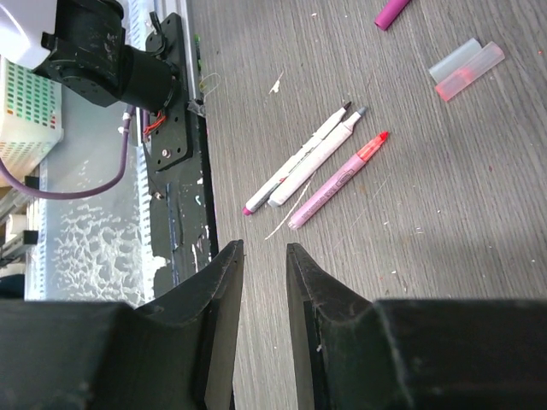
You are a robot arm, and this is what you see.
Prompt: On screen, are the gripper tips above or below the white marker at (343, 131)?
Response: In the picture, the gripper tips are below the white marker at (343, 131).

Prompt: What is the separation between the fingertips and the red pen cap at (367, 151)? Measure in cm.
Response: From the end effector fingertips to the red pen cap at (367, 151) it is 13.4 centimeters.

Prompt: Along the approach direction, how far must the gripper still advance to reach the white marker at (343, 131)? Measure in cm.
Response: The fingertips would draw even with the white marker at (343, 131) after a forward move of 12.9 centimeters.

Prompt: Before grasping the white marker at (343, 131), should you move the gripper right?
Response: Yes.

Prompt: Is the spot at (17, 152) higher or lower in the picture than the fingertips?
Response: The spot at (17, 152) is higher in the picture.

